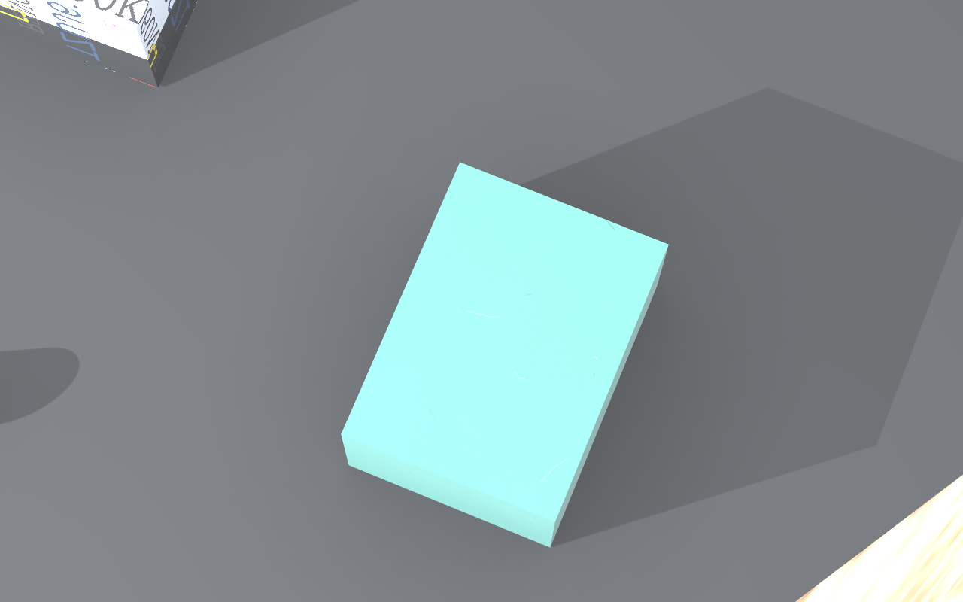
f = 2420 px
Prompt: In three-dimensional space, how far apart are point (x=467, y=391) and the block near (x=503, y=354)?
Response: 11 mm

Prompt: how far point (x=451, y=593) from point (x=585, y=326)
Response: 68 mm

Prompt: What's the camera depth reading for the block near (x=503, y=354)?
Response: 511 mm

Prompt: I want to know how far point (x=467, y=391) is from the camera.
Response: 509 mm

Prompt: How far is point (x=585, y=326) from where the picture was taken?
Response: 513 mm

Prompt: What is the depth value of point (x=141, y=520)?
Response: 535 mm

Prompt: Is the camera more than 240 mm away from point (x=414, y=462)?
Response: yes

